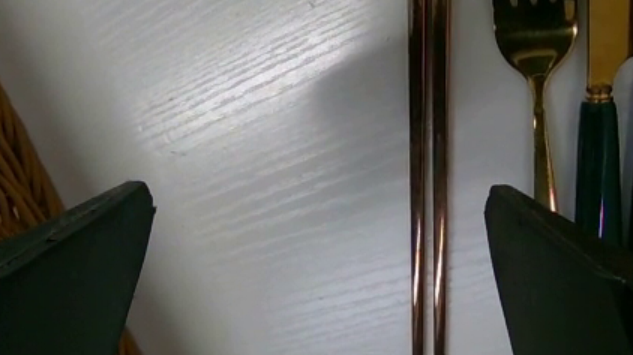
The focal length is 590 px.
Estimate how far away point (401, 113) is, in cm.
19.7
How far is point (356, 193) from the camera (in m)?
0.209
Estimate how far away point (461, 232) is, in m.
0.202
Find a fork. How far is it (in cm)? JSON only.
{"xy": [537, 29], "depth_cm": 17.6}
